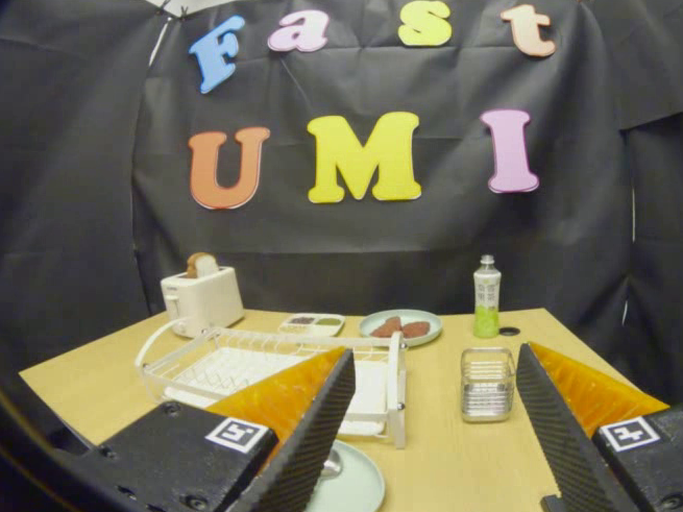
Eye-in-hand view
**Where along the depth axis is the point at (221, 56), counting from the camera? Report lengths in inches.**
About 39.6 in.

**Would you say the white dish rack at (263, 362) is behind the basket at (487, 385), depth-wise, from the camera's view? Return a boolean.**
True

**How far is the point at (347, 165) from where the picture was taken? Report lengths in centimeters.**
Somewhere near 98.3 cm.

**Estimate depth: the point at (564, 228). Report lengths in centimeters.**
I'd estimate 85.2 cm.

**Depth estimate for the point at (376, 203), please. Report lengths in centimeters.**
Its depth is about 98.0 cm.

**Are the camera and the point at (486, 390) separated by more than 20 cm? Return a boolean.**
True

